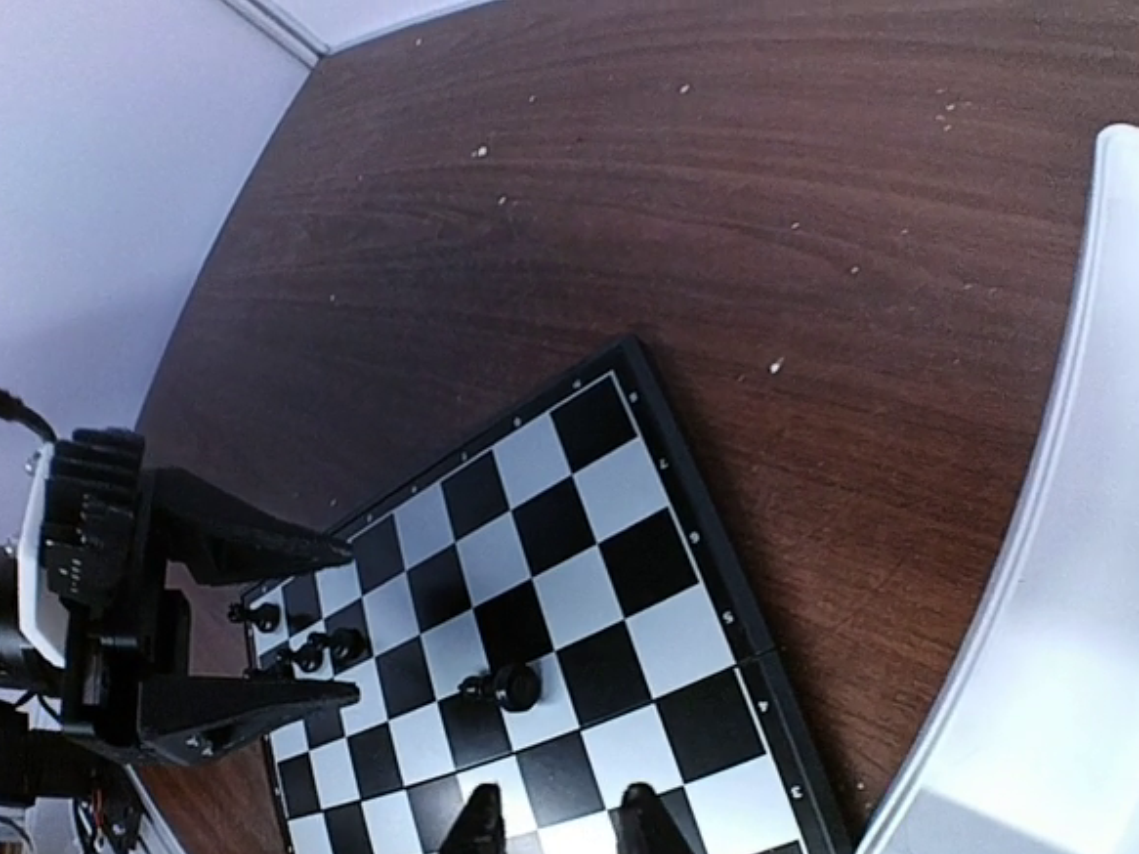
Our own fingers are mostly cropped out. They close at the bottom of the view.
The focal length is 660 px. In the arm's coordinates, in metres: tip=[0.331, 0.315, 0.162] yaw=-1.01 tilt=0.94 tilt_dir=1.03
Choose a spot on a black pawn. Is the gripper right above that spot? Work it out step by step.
Black pawn: pixel (512, 684)
Going straight down, the gripper lands at: (774, 751)
Offset right in the picture: about -0.098 m
Offset up in the picture: about 0.030 m
Picture right, in the arm's axes = (cos(yaw), sin(yaw)) = (cos(-1.01), sin(-1.01)) = (0.532, -0.847)
Picture up, in the arm's axes = (-sin(yaw), cos(yaw)) = (0.847, 0.532)
Move = offset right * picture right + offset up * picture up = -0.098 * (0.532, -0.847) + 0.030 * (0.847, 0.532) = (-0.027, 0.099) m
Goal = tip + move = (0.331, 0.315) + (-0.027, 0.099) = (0.304, 0.414) m
Distance to move = sqrt((-0.027)^2 + 0.099^2) = 0.103 m
Lined up (within 0.02 m)? 0.103 >= 0.02, so no
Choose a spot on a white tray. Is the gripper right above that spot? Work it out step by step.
White tray: pixel (1020, 821)
Going straight down, the gripper lands at: (774, 751)
Offset right in the picture: about 0.081 m
Offset up in the picture: about -0.036 m
Picture right, in the arm's axes = (cos(yaw), sin(yaw)) = (cos(-1.01), sin(-1.01)) = (0.532, -0.847)
Picture up, in the arm's axes = (-sin(yaw), cos(yaw)) = (0.847, 0.532)
Move = offset right * picture right + offset up * picture up = 0.081 * (0.532, -0.847) + (-0.036) * (0.847, 0.532) = (0.013, -0.088) m
Goal = tip + move = (0.331, 0.315) + (0.013, -0.088) = (0.344, 0.227) m
Distance to move = sqrt(0.013^2 + (-0.088)^2) = 0.089 m
Lined up (within 0.02 m)? 0.089 >= 0.02, so no
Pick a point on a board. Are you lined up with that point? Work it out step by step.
Board: pixel (561, 548)
Going straight down, the gripper lands at: (774, 751)
Offset right in the picture: about -0.077 m
Offset up in the picture: about 0.083 m
Picture right, in the arm's axes = (cos(yaw), sin(yaw)) = (cos(-1.01), sin(-1.01)) = (0.532, -0.847)
Picture up, in the arm's axes = (-sin(yaw), cos(yaw)) = (0.847, 0.532)
Move = offset right * picture right + offset up * picture up = -0.077 * (0.532, -0.847) + 0.083 * (0.847, 0.532) = (0.029, 0.109) m
Goal = tip + move = (0.331, 0.315) + (0.029, 0.109) = (0.360, 0.424) m
Distance to move = sqrt(0.029^2 + 0.109^2) = 0.113 m
Lined up (within 0.02 m)? 0.113 >= 0.02, so no
